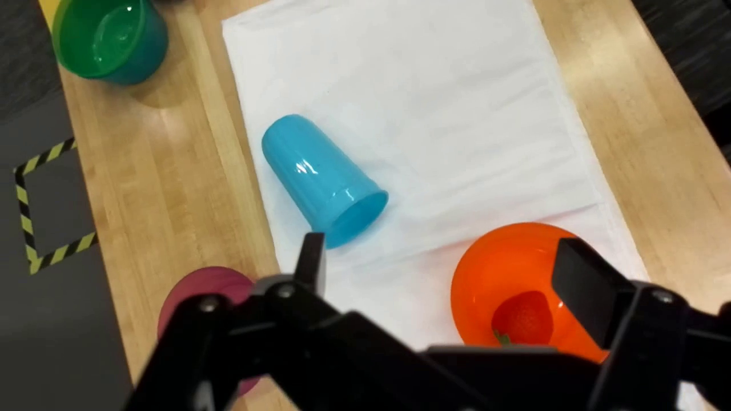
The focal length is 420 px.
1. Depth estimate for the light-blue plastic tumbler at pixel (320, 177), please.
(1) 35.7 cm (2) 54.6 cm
(1)
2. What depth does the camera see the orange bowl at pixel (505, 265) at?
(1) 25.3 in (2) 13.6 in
(2)
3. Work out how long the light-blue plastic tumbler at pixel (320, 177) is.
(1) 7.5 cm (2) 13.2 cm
(2)
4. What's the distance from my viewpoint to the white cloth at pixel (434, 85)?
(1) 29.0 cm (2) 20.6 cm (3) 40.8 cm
(3)
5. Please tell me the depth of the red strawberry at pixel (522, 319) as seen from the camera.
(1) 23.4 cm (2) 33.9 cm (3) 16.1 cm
(2)
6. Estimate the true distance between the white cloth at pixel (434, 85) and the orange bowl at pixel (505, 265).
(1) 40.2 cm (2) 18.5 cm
(2)
